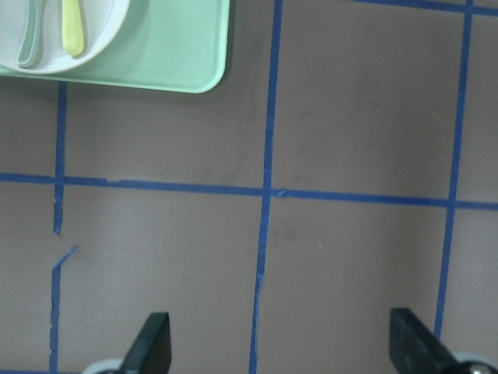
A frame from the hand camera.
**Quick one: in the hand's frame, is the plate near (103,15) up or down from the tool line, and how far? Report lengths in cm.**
22.6 centimeters up

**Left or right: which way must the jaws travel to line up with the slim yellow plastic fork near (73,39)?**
left

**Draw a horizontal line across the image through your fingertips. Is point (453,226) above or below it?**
above

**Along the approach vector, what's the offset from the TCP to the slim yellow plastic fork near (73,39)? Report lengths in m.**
0.259 meters

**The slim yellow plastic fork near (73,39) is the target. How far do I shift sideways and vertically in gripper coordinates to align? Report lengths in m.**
0.211 meters left, 0.197 meters up

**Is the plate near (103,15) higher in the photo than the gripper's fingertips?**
yes

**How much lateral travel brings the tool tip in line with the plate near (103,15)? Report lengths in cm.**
18.2 centimeters left

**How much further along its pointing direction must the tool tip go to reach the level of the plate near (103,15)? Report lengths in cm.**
27.2 centimeters

